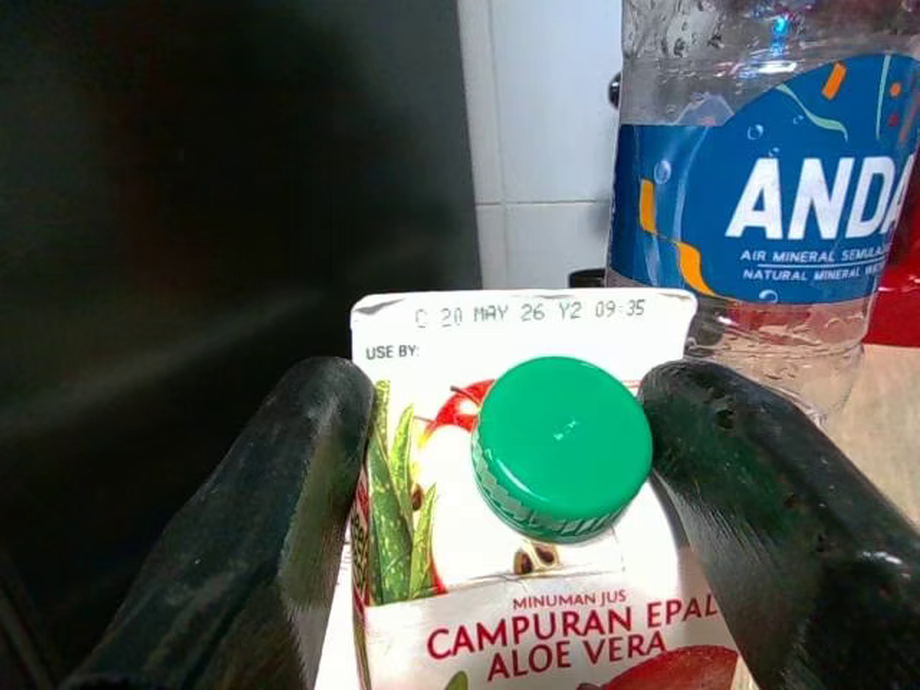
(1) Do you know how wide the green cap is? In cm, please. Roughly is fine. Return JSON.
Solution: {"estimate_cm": 3}
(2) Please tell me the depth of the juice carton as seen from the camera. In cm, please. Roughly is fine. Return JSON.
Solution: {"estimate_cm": 9}
